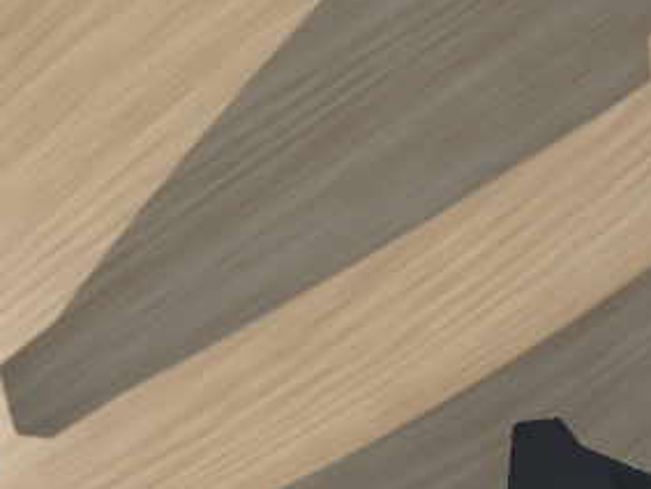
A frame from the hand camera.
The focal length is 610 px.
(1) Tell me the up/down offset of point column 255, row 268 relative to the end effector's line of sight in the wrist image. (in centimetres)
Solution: 3.8cm up
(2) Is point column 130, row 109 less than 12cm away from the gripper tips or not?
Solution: yes
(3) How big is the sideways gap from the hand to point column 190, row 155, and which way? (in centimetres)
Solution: 0.7cm to the left
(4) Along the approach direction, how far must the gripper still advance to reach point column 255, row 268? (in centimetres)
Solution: 0.7cm
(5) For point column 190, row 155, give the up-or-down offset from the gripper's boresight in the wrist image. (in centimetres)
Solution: 5.9cm up
